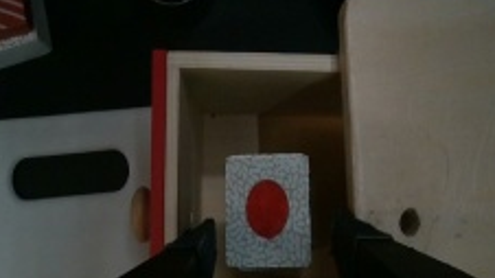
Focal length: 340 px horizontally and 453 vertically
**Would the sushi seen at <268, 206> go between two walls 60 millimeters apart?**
Yep

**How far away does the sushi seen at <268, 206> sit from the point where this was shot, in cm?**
About 15.6 centimeters.

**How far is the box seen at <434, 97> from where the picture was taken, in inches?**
I'd estimate 5.8 inches.

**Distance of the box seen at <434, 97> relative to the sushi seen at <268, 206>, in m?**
Just about 0.081 meters.

